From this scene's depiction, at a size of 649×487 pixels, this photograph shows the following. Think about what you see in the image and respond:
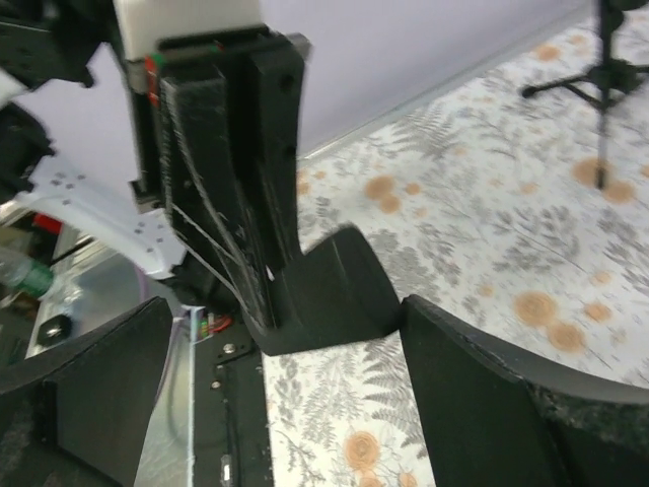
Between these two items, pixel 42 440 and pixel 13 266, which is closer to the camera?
pixel 42 440

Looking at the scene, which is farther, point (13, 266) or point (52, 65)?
point (13, 266)

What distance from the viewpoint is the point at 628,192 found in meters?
0.50

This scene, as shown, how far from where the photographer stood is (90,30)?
240mm

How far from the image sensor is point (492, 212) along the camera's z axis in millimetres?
559

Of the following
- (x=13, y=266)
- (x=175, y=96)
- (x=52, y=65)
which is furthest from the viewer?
(x=13, y=266)

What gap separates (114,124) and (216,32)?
2.209 feet

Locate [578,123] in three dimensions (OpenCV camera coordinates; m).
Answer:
(0.312, -0.149, 0.569)

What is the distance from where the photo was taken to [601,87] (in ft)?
1.68

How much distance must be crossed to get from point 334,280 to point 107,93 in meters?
0.71

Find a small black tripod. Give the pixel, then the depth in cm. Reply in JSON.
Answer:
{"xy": [607, 71], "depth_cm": 49.8}

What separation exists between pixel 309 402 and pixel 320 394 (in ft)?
0.06

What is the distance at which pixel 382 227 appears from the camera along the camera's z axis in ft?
2.04

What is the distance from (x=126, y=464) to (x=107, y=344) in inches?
1.23

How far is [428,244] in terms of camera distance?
575 millimetres

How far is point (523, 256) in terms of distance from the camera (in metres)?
0.51

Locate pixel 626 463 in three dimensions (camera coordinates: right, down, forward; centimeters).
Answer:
(3.6, 2.6, 5.5)

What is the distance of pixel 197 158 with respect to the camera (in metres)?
0.17
